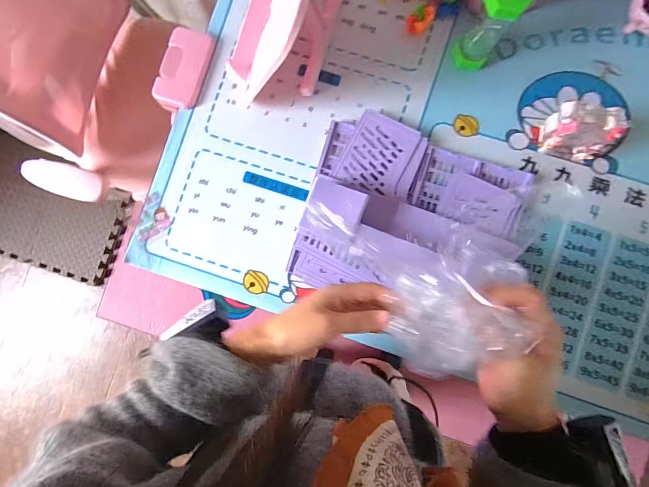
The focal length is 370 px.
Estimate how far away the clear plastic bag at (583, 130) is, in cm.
51.0
